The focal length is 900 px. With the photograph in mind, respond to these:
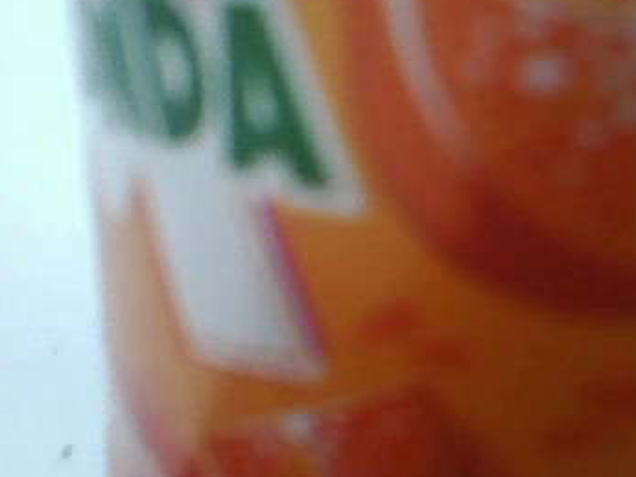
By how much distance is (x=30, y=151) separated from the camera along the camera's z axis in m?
0.299

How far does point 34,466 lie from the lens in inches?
8.10

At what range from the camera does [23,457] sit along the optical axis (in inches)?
8.16

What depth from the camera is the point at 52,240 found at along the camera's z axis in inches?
10.43

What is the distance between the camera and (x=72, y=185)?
0.286m

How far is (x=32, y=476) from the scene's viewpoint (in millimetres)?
203

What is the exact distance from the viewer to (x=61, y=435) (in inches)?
8.39

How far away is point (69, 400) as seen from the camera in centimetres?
22.1
